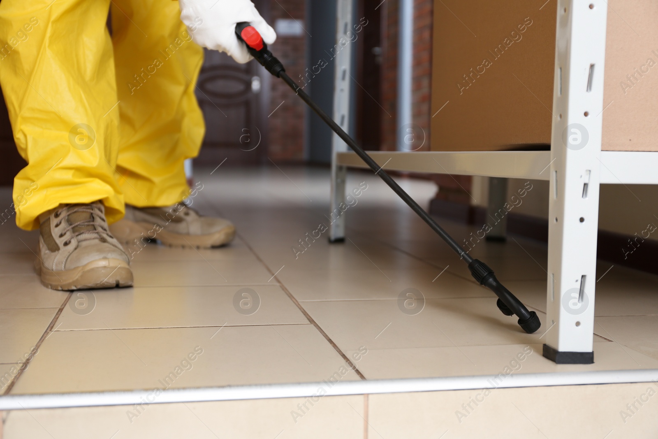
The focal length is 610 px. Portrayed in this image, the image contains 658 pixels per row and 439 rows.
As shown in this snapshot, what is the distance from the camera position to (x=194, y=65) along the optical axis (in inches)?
59.0

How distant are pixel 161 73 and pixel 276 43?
22.2ft

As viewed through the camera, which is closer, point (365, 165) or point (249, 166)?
point (365, 165)

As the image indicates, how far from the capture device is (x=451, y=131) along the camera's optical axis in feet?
3.77

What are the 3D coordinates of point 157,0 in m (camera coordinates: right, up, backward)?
(-0.39, 0.50, -1.37)

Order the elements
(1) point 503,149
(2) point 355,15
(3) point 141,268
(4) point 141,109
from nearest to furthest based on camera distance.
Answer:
1. (1) point 503,149
2. (3) point 141,268
3. (4) point 141,109
4. (2) point 355,15

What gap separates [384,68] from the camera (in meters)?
5.76

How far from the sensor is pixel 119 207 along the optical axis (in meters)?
1.12

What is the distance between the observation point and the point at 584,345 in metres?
0.68

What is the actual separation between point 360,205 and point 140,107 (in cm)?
133

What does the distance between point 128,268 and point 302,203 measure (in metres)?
1.72

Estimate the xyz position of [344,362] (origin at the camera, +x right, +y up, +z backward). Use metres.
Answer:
(0.02, -0.16, -0.67)

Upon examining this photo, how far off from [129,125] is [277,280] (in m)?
0.63

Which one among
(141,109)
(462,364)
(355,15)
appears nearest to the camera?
(462,364)

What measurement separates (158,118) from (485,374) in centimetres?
110

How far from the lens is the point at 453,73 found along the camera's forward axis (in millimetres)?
1136

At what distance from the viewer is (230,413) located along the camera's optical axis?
574 millimetres

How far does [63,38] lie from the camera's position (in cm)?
101

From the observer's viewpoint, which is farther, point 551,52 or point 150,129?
point 150,129

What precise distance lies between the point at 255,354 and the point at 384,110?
5243 mm

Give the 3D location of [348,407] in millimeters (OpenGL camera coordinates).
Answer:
(19, -182, -590)

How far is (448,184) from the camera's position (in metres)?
2.27
